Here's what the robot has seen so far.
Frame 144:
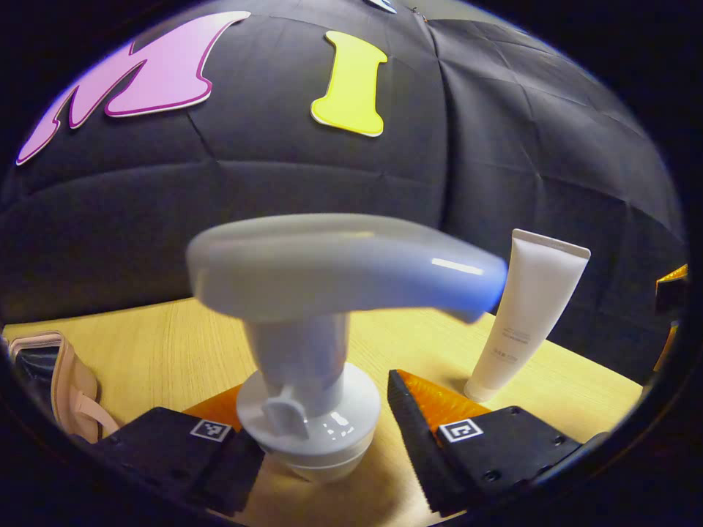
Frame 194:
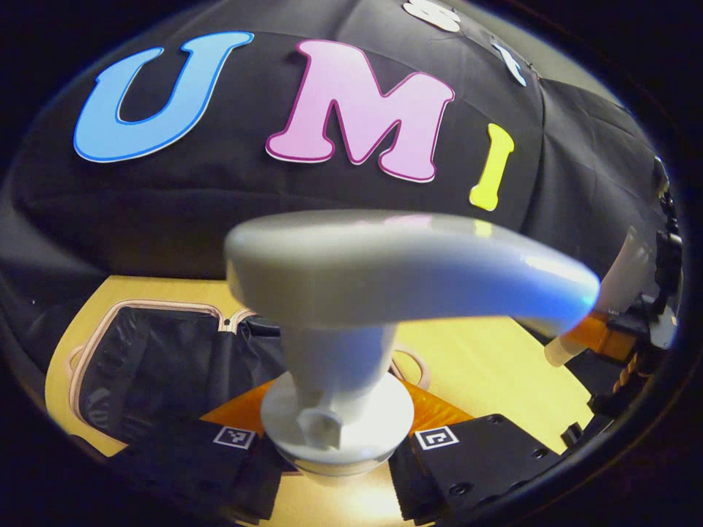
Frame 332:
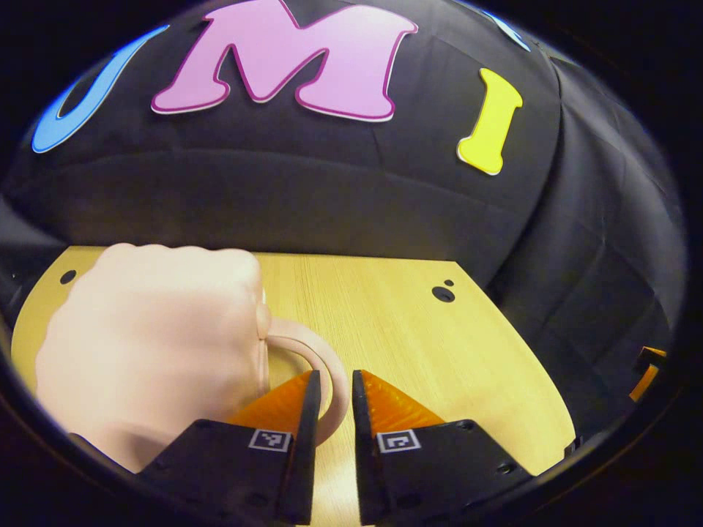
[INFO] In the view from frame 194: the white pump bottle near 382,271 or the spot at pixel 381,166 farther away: The spot at pixel 381,166.
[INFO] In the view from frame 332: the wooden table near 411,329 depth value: 16 inches.
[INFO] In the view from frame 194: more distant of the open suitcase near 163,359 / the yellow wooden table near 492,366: The yellow wooden table.
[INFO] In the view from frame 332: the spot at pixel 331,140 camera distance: 13 inches.
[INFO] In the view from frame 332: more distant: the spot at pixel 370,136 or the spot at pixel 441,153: The spot at pixel 441,153.
